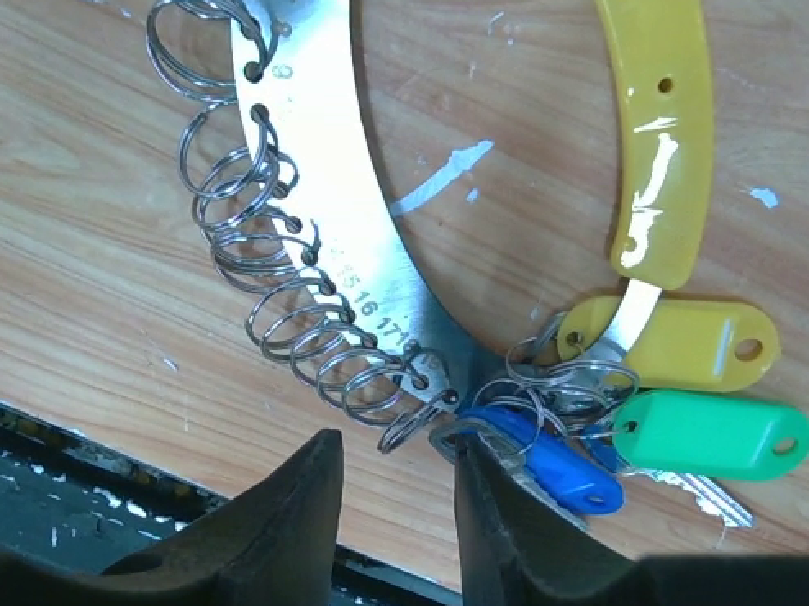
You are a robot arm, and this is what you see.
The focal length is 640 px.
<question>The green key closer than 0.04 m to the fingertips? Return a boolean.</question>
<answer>false</answer>
